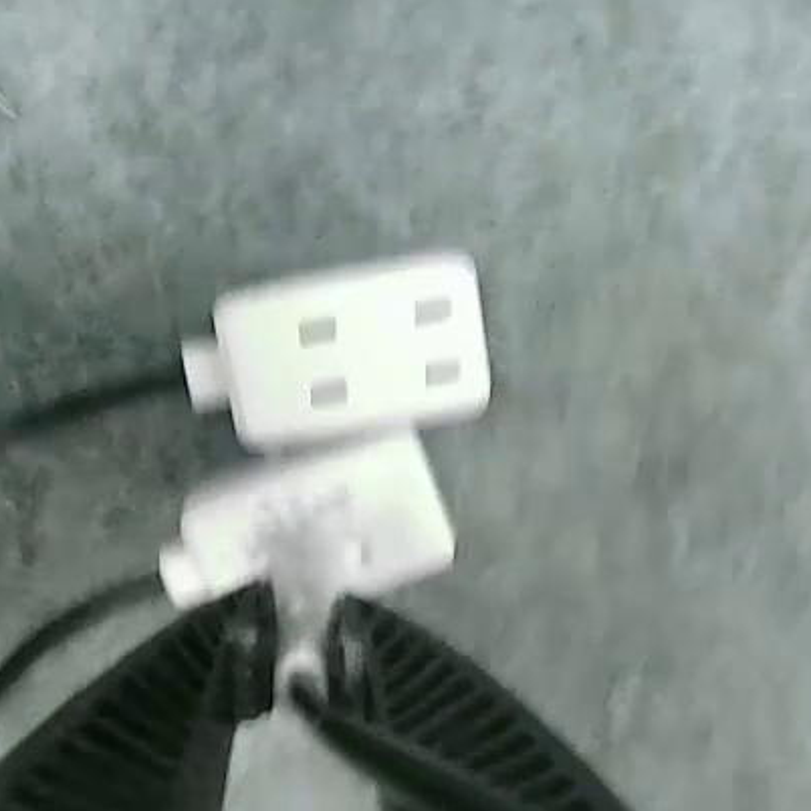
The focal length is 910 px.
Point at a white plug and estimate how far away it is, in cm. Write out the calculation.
Position in the image: (370, 348)
Edge pixels: (188, 377), (483, 330)
Span in pixels = √((483 - 188)² + (377 - 330)²) = 299 px
Physical span ≈ 5.8 cm
Depth = focal length × physical span / span in pixels = 910 × 5.8 / 299 = 17.7 cm
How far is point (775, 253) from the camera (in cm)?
19.0
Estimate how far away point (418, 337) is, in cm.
17.2
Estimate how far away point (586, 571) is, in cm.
21.1
